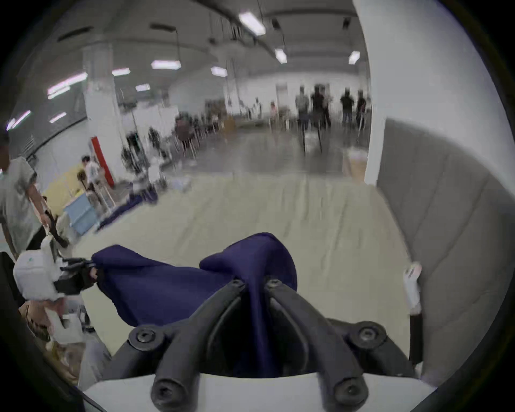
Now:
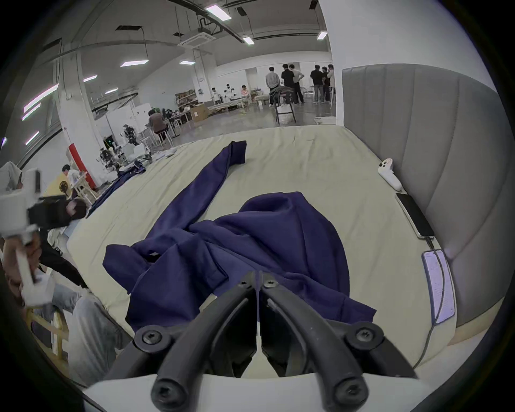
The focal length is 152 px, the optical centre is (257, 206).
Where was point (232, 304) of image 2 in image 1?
on the gripper
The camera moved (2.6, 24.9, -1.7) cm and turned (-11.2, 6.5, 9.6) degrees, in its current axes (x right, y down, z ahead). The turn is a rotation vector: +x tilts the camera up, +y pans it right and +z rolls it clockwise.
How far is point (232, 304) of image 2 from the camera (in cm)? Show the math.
In image 1: it moves with the camera, so can't triangulate
Depth ≈ 6.7 cm
